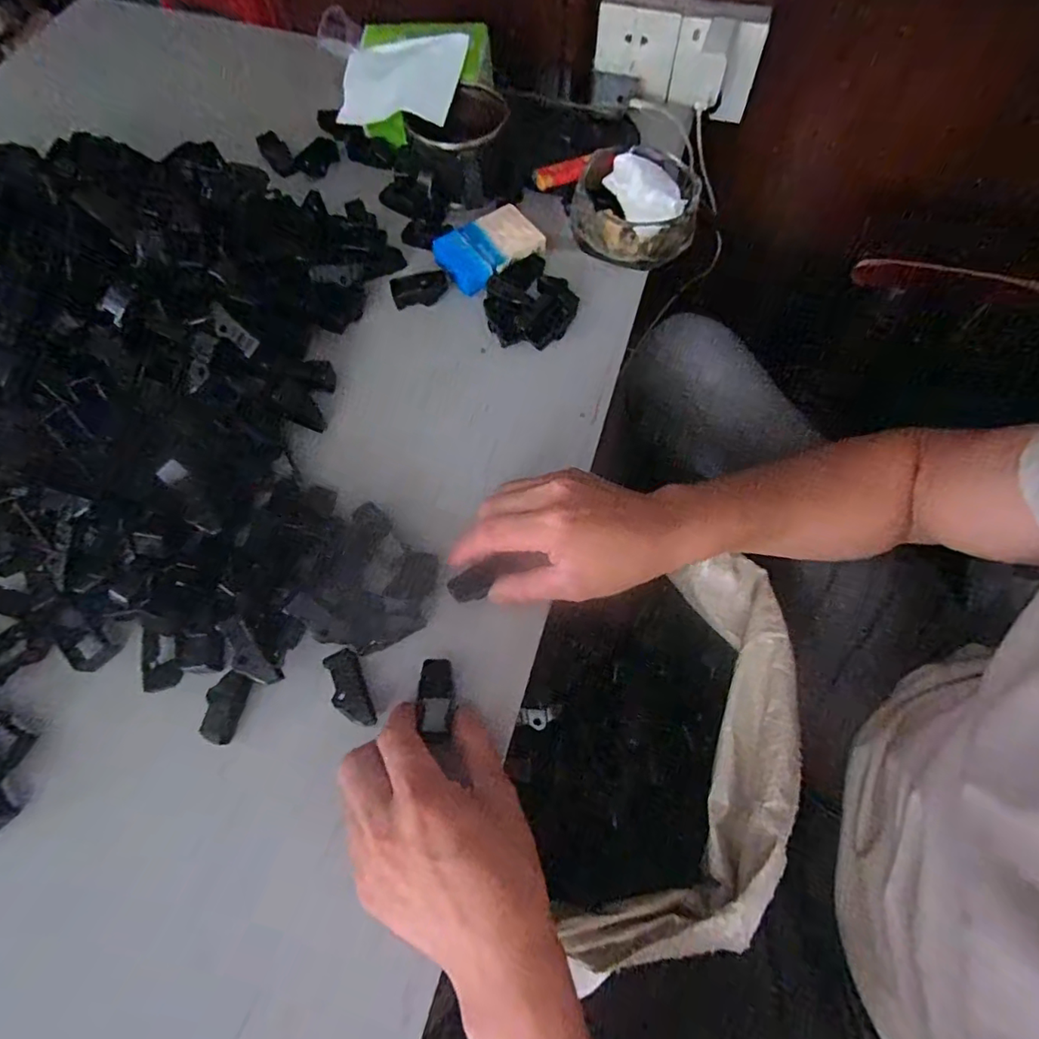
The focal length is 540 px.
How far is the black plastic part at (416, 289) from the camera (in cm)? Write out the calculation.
Endpoints: (390, 294), (450, 283)
True size ≈ 5.4 cm
Apparent size = √((450 − 390)² + (294 − 283)²) = 61 px
Distance = focal length × true size ÷ apparent size = 540 × 5.4 ÷ 61 = 47.8 cm
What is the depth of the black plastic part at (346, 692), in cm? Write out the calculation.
Endpoints: (342, 648), (366, 726)
True size ≈ 5.2 cm
Apparent size = √((366 − 342)² + (726 − 648)²) = 82 px
Distance = focal length × true size ÷ apparent size = 540 × 5.2 ÷ 82 = 34.2 cm
